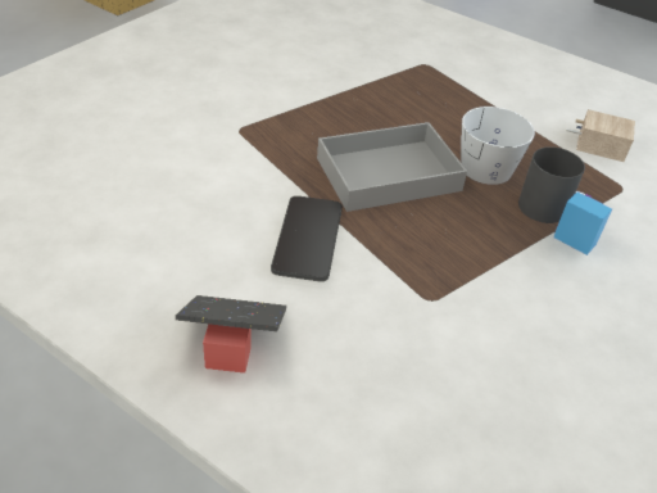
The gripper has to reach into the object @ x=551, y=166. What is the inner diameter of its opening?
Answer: 7.0 centimeters.
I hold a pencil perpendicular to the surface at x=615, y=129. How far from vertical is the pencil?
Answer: 1°.
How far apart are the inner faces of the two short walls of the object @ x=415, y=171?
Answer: 18.0 centimeters.
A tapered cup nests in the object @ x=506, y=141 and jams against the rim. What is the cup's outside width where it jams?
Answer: 10.4 centimeters.
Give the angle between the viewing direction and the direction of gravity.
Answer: 47°.
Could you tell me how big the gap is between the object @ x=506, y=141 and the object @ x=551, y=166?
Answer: 2.2 centimeters.
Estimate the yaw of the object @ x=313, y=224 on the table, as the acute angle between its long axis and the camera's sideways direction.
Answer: 82°.
